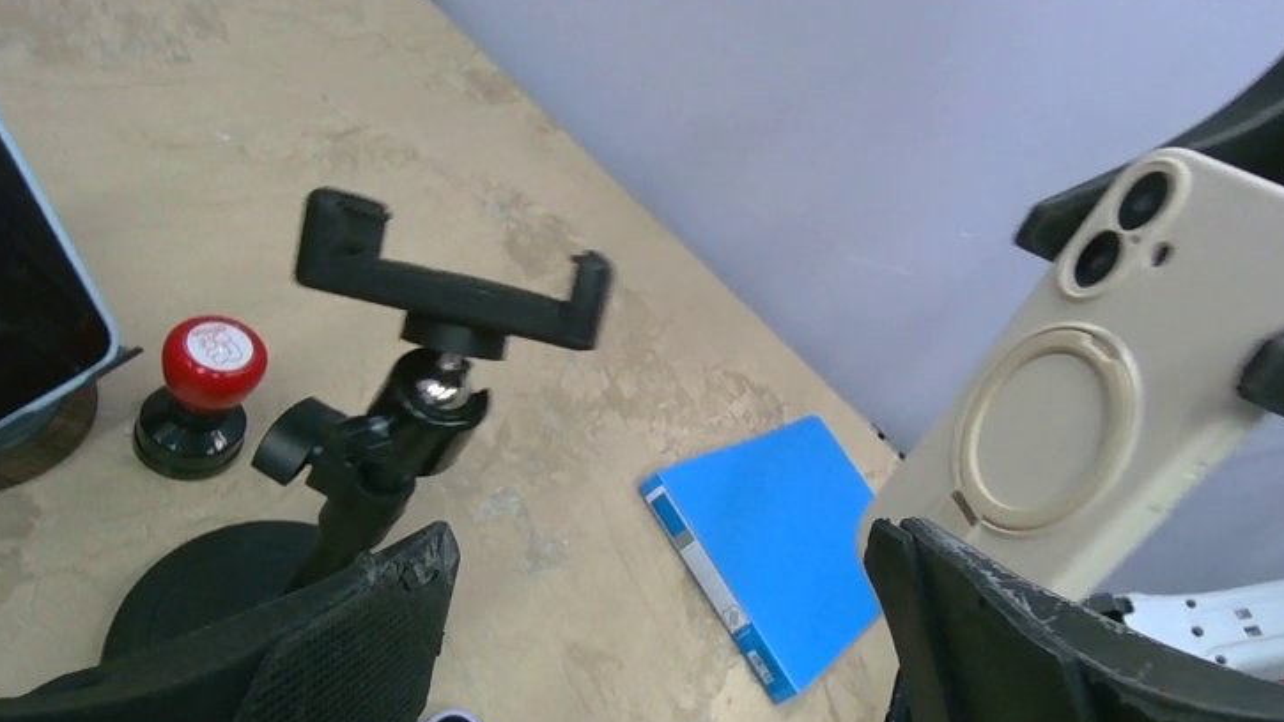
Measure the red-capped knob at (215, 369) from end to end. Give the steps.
Actual size: about 3.8 cm
Endpoints: (215, 315), (215, 411)
Size in pixels = 411 - 315 = 96 px
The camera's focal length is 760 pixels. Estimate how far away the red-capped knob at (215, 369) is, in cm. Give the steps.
Depth = focal length * actual size / size in pixels = 760 * 3.8 / 96 = 30.1 cm
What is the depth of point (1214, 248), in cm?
17.1
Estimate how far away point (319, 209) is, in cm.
17.9
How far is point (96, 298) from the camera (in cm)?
28.1
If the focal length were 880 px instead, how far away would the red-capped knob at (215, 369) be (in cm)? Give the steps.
Depth = focal length * actual size / size in pixels = 880 * 3.8 / 96 = 34.8 cm
